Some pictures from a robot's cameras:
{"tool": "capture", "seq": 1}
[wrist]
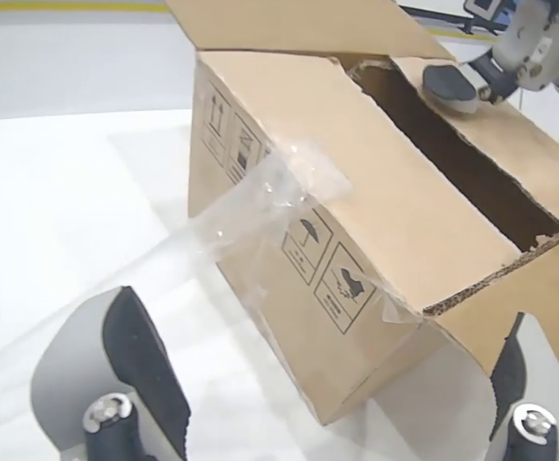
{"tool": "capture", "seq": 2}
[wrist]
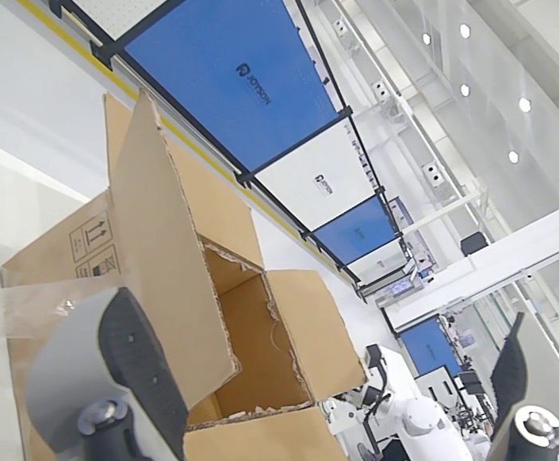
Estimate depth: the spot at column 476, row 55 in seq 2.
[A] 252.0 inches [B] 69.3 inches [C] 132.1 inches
A
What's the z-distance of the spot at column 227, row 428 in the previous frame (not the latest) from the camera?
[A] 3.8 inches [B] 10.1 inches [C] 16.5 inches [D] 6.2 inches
B
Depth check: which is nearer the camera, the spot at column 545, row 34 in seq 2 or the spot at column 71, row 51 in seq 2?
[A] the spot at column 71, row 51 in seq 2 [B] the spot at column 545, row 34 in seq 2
A
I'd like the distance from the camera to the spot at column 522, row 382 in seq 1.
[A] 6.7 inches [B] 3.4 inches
B
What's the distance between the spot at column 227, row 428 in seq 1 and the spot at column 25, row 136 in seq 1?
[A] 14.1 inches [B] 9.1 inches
A
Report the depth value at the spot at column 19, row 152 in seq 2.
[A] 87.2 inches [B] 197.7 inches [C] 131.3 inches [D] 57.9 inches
D
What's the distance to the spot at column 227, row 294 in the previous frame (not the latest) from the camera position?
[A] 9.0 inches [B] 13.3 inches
B
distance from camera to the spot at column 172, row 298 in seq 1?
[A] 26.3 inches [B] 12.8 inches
B
